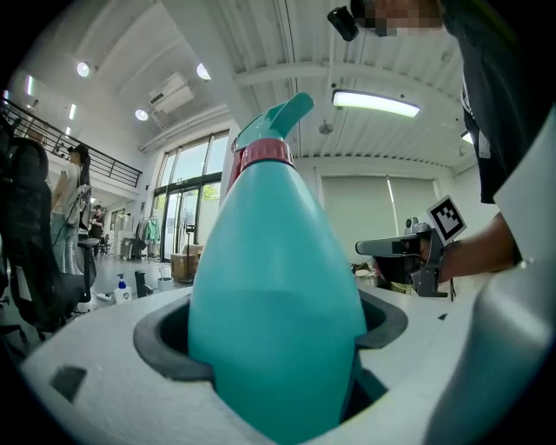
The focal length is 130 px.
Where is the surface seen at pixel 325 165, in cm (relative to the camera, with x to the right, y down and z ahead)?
(104.4, -126.2, 270.6)

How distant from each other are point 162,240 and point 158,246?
31.4cm

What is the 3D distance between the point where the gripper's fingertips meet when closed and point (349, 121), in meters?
2.496

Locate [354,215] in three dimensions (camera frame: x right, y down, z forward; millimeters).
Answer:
(1674, -149, 2638)

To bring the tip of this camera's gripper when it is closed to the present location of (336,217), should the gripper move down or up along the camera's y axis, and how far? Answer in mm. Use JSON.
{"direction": "up", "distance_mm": 144}

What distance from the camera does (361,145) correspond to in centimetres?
216.5

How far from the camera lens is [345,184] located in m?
2.729

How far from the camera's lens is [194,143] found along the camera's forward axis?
3.980 m

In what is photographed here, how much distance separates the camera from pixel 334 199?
273.8cm

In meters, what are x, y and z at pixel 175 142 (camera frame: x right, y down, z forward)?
(-3.950, -3.053, 3.763)

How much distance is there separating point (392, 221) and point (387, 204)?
400 mm

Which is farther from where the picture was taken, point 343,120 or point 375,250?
point 343,120

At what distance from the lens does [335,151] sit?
247.0cm

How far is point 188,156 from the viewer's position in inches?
155.75

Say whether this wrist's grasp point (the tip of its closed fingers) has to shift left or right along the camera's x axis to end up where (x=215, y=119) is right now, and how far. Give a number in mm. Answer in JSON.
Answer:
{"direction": "left", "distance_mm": 2125}

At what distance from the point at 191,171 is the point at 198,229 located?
2.046m

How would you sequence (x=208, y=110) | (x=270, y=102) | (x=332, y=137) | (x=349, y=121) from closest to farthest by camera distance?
(x=270, y=102) < (x=349, y=121) < (x=332, y=137) < (x=208, y=110)

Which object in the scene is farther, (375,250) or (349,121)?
(349,121)

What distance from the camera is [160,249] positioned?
349.5cm

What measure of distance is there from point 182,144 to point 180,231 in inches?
137.03

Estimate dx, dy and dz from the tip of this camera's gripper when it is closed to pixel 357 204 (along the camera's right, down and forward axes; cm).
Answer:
(174.7, -43.7, 253.8)

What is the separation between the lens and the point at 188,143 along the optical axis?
13.249ft

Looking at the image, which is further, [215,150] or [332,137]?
[215,150]

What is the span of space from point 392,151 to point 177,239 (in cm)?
611.8

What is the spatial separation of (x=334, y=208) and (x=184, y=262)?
3.387m

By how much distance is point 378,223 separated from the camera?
252.3 cm

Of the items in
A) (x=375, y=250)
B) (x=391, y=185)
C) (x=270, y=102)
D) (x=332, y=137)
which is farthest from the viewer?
(x=391, y=185)
